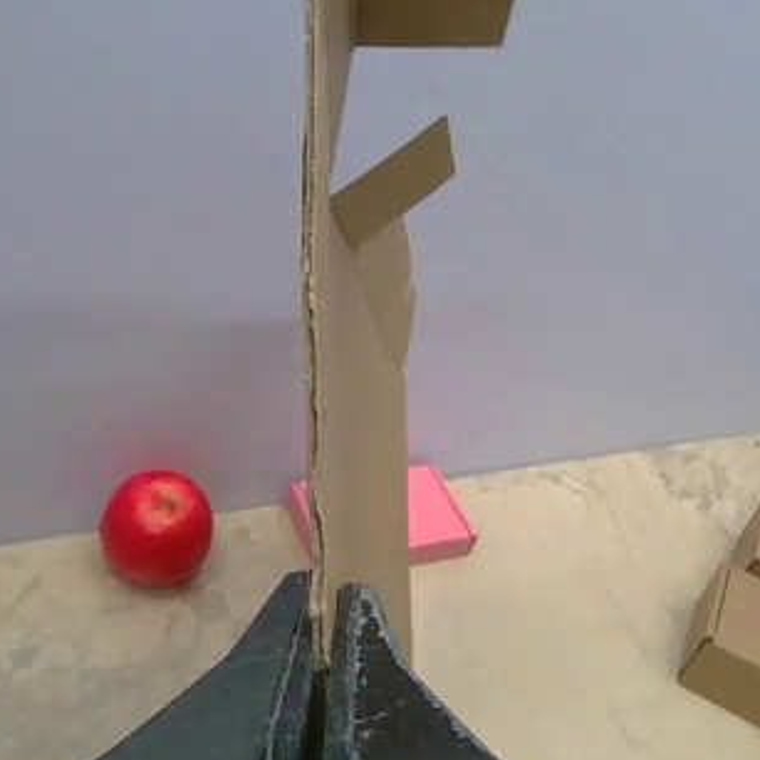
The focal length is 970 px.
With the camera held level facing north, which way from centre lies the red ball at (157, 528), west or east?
west
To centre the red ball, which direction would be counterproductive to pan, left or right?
right
